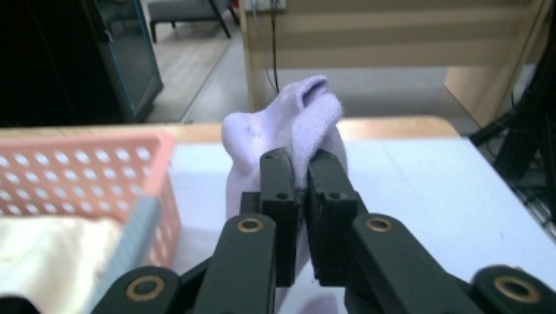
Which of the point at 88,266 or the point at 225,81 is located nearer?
the point at 88,266

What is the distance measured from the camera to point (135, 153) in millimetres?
221

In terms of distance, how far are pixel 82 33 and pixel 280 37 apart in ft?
2.617

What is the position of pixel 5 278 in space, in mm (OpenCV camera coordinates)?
(-164, 73, 186)

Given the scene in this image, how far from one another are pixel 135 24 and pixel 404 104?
1548mm

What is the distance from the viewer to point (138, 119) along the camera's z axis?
1733 millimetres

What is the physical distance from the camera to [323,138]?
12.5 centimetres

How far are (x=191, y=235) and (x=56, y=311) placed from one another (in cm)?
9.5

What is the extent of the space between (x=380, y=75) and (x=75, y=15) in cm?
174.9

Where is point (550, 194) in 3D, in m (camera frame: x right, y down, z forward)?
(0.894, 0.123, 1.057)

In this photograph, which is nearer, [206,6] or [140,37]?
[140,37]

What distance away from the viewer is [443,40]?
1390 millimetres

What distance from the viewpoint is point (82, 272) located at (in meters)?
0.214

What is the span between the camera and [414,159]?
31.3 centimetres

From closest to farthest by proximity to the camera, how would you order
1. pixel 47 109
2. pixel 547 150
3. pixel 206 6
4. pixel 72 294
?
1. pixel 72 294
2. pixel 547 150
3. pixel 47 109
4. pixel 206 6

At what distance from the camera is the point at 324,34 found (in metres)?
1.381

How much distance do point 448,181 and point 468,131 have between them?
4.914 feet

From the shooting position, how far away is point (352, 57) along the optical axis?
1.437 metres

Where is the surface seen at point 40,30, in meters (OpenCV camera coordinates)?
(-0.872, -0.466, 1.145)

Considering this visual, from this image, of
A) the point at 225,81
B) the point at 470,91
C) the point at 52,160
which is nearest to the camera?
the point at 52,160

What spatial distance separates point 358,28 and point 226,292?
1477mm

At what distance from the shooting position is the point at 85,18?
3.999 ft

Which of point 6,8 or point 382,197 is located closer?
point 382,197
